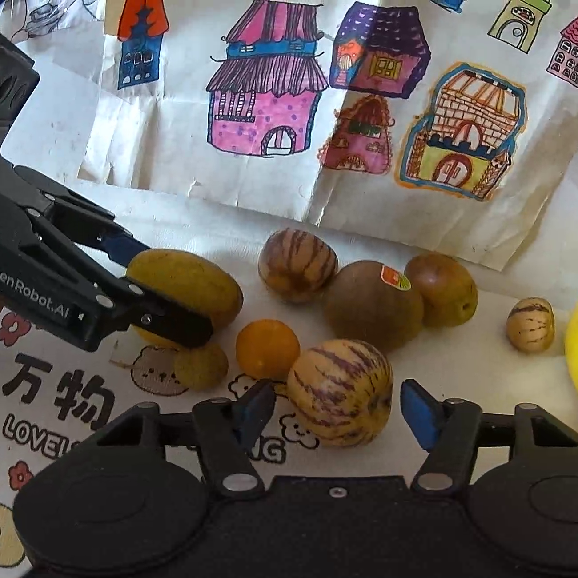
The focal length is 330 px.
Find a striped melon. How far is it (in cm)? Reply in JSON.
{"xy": [340, 391], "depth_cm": 13.9}
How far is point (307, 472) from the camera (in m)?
0.15
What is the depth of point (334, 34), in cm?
15.2
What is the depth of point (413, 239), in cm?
26.1
